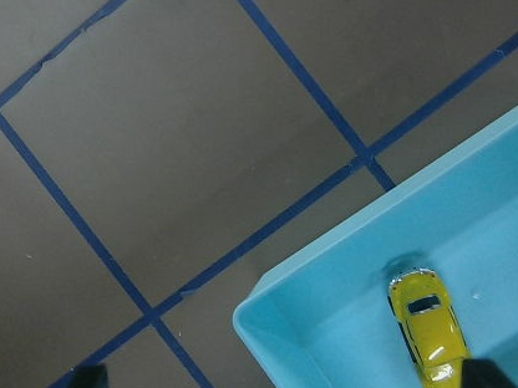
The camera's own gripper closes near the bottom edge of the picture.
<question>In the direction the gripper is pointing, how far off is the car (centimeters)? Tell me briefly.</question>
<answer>Roughly 29.9 cm.</answer>
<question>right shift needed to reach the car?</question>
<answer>yes</answer>
